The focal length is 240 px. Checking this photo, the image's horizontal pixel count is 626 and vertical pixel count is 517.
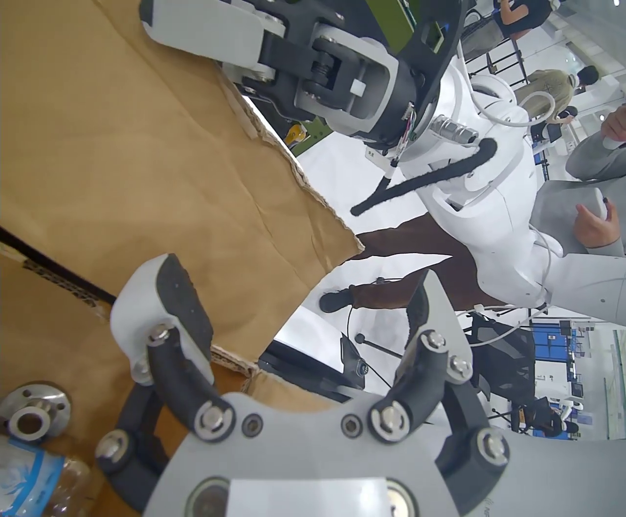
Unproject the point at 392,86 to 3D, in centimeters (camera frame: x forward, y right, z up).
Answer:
(12.4, 4.9, 9.5)

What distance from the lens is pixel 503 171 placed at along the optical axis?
229mm

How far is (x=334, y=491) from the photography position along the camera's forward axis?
4.7 cm

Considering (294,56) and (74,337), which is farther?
(74,337)

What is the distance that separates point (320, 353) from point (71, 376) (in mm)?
659

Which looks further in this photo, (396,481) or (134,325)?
(134,325)

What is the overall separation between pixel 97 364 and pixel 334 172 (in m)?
1.532

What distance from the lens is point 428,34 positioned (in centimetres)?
14.0

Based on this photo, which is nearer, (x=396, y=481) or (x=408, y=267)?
(x=396, y=481)

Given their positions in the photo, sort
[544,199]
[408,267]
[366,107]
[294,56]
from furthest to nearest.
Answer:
[408,267] → [544,199] → [366,107] → [294,56]

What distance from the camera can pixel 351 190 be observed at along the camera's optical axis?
62.55 inches

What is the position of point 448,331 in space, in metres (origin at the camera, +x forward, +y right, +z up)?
(0.087, 0.055, -0.027)

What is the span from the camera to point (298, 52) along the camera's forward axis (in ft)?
0.324

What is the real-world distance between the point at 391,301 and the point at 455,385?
1.029 meters

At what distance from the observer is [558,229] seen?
56.5cm

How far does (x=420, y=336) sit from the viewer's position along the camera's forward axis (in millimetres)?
82

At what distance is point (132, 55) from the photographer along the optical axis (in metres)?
0.107

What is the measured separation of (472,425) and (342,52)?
6.16 inches

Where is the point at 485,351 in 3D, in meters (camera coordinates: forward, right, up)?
(1.329, 1.070, -0.539)

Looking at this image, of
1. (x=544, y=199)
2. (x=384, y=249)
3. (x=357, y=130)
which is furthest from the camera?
(x=384, y=249)

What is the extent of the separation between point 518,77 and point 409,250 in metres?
4.263

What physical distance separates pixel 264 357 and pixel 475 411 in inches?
29.39

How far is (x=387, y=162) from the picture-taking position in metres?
0.184
